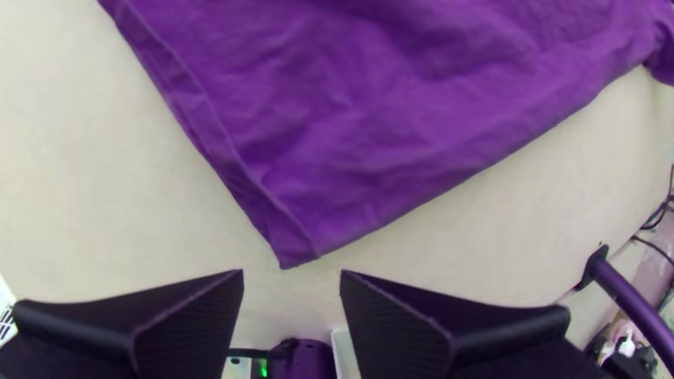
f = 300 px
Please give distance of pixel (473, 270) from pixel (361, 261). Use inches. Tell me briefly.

Somewhere around 3.8 in.

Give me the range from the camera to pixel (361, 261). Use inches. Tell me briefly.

Around 7.5 in.

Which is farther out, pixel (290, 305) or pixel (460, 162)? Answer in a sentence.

Pixel (290, 305) sits farther back.

